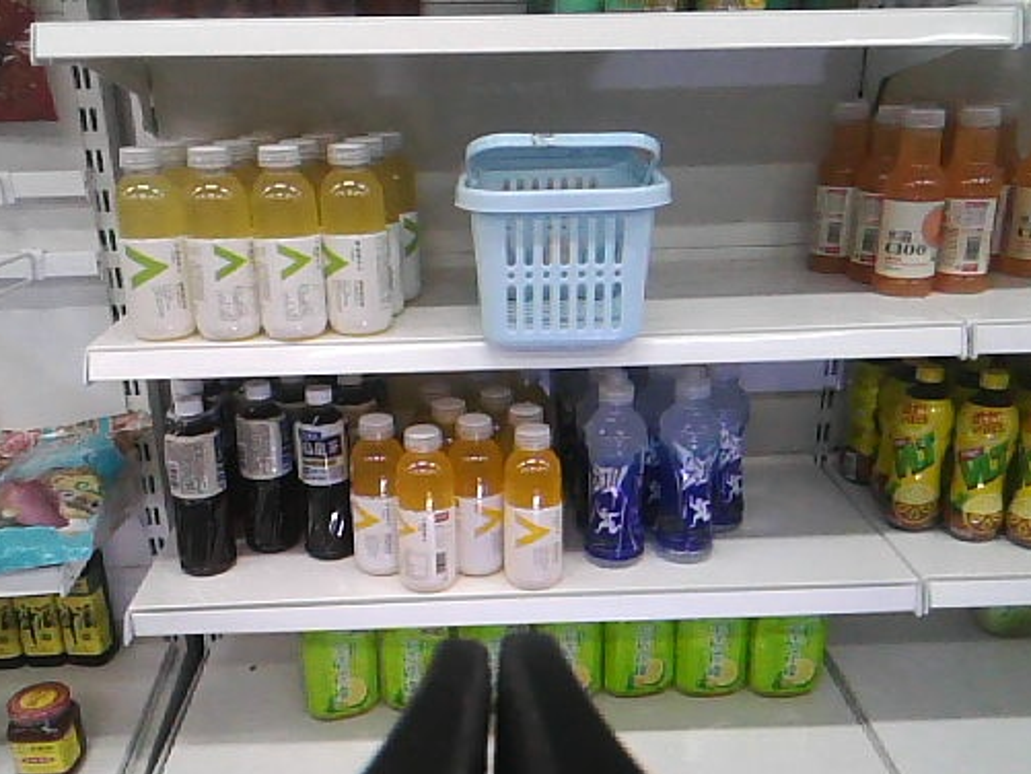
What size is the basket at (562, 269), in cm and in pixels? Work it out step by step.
True size ~ 19.5 cm
Edge pixels: (562, 134), (562, 346)
Apparent size = 346 - 134 = 212 px
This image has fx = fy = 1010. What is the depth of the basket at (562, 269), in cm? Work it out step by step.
Depth = focal length * true size / apparent size = 1010 * 19.5 / 212 = 92.9 cm
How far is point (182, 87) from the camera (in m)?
1.256
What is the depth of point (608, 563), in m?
1.195
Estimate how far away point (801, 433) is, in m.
1.469
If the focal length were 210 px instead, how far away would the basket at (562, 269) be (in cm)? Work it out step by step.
Depth = focal length * true size / apparent size = 210 * 19.5 / 212 = 19.3 cm
